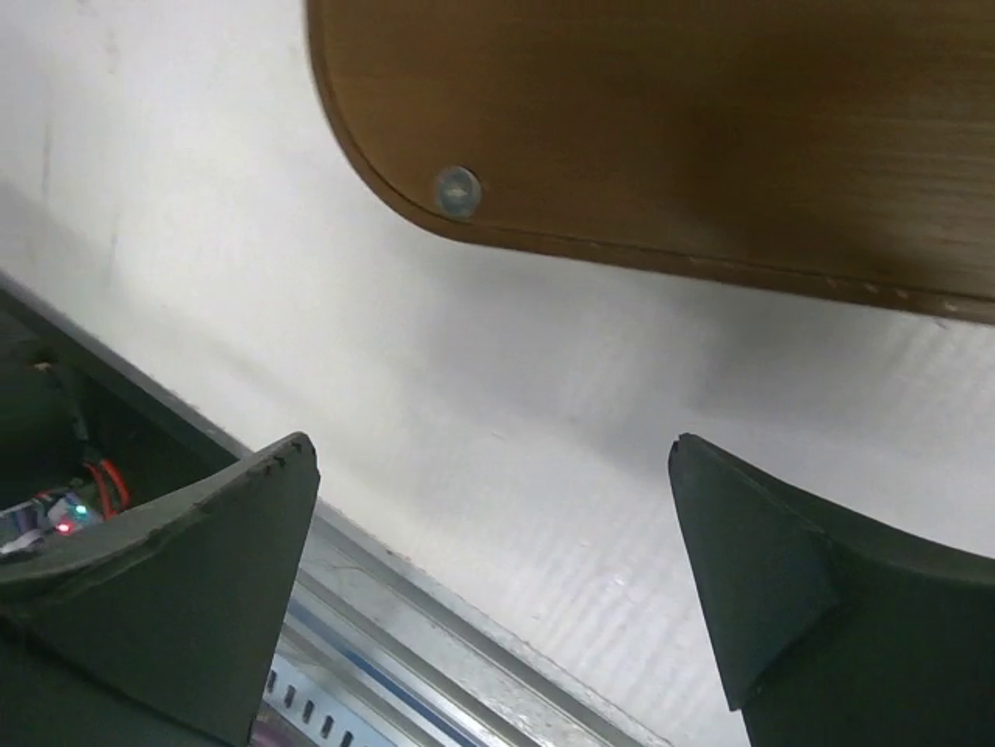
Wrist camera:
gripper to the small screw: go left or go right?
Left
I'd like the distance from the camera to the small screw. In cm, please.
Approx. 16.7cm
